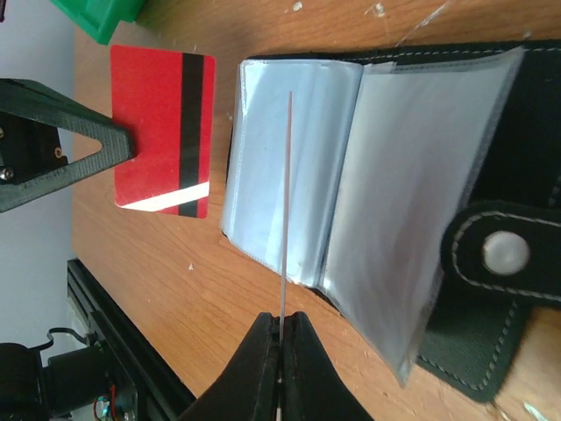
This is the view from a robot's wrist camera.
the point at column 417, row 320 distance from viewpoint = 0.098 m
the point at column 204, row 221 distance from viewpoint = 0.237 m
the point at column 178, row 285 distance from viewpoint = 0.271 m
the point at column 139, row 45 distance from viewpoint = 0.319 m
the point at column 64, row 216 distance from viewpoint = 0.616 m
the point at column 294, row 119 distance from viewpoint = 0.150 m
